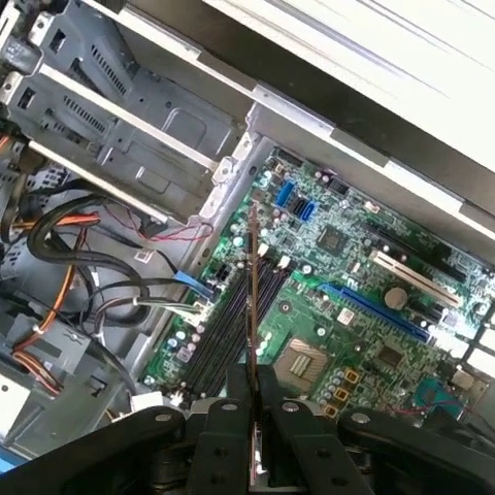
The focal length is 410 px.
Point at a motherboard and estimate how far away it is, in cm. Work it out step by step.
Location: (370, 304)
Edge pixels: (208, 261), (445, 396)
Apparent size = sqrt((445 - 208)^2 + (396 - 261)^2) = 273 px
True size ≈ 23.8 cm
Distance from the camera = focal length * true size / apparent size = 410 * 23.8 / 273 = 35.7 cm
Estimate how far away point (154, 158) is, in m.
0.37
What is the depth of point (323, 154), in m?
0.31
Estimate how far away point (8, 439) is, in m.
0.23
